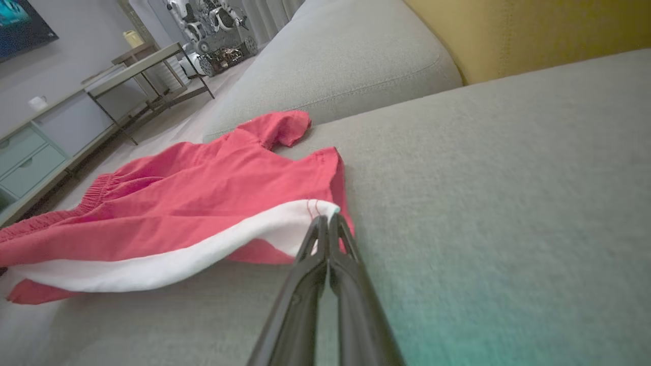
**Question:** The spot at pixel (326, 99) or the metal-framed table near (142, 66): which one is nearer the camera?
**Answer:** the spot at pixel (326, 99)

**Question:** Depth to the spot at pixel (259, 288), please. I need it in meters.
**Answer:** about 0.155 m

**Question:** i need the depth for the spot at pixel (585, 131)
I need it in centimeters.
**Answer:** about 15.7 cm

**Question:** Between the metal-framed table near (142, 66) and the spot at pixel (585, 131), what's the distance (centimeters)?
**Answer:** about 233.1 cm

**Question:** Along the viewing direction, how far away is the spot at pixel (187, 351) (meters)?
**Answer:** about 0.143 m

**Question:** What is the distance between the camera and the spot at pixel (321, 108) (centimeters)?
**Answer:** about 46.7 cm

